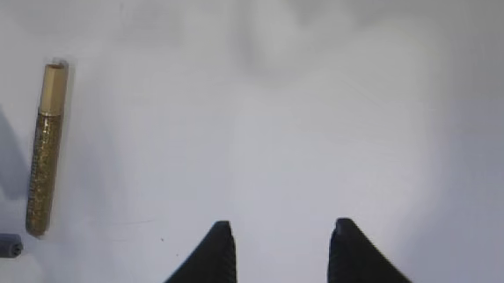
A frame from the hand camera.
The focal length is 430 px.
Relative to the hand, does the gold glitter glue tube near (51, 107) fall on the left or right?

left

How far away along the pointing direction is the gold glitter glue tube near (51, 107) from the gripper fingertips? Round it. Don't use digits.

eighteen centimetres

